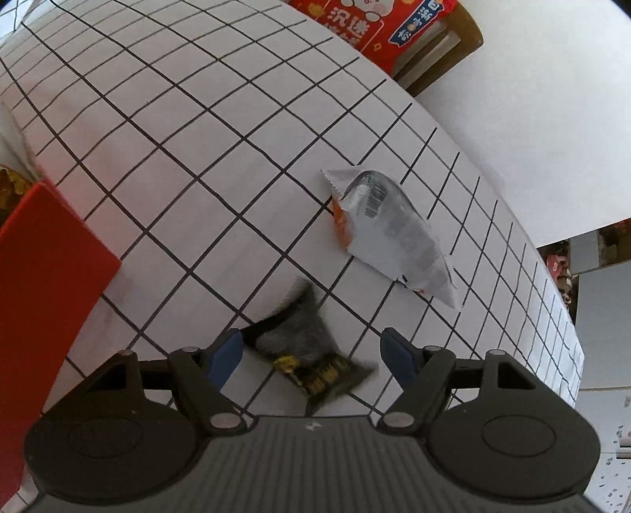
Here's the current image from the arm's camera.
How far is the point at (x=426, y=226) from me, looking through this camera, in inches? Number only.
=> 7.6
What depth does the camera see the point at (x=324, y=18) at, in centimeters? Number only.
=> 57.4
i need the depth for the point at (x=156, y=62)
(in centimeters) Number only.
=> 17.9
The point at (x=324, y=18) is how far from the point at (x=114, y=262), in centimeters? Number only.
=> 78.7
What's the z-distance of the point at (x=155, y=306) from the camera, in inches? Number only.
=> 6.1
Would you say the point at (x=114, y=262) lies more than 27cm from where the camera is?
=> nope
